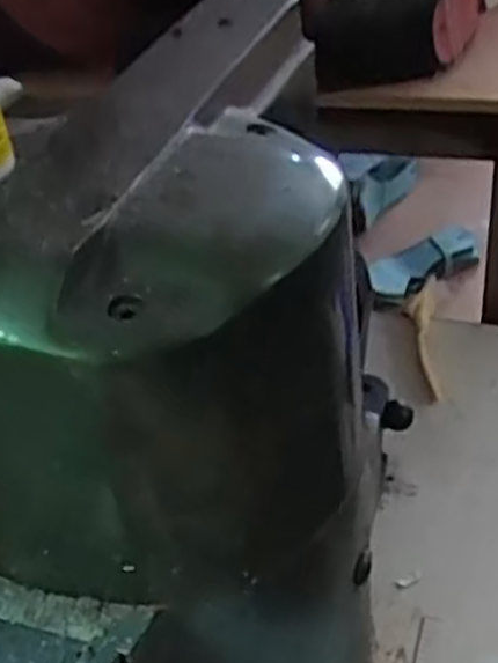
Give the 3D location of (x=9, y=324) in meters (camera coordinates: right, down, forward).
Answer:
(-0.079, -0.002, 0.296)

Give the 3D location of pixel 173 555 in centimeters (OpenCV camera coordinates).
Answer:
(-2.9, 8.7, 34.2)

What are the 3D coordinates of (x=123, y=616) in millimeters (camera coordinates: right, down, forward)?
(-51, 115, 353)

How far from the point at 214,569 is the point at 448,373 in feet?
1.369

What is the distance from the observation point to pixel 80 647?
0.343 meters

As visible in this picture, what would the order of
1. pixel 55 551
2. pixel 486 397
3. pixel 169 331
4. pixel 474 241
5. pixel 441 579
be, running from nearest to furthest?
1. pixel 169 331
2. pixel 55 551
3. pixel 441 579
4. pixel 486 397
5. pixel 474 241

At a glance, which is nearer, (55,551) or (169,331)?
(169,331)

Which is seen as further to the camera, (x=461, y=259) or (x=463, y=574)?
(x=461, y=259)

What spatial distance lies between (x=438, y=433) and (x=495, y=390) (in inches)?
2.66

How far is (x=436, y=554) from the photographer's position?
1.954 ft

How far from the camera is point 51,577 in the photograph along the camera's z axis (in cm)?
36.0

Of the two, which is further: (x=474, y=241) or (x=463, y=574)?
(x=474, y=241)

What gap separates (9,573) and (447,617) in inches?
11.93

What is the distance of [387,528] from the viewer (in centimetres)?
61.3

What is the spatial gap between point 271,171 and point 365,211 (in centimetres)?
103.0

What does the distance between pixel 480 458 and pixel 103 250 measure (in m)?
0.427

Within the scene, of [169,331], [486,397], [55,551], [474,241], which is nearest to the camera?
[169,331]

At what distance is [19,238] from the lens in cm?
31.1

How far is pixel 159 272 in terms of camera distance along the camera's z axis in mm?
311

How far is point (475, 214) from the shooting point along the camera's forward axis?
1.356 meters

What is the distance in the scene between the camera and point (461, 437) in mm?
679

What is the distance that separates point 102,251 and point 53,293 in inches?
1.09

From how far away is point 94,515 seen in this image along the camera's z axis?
33.0 centimetres
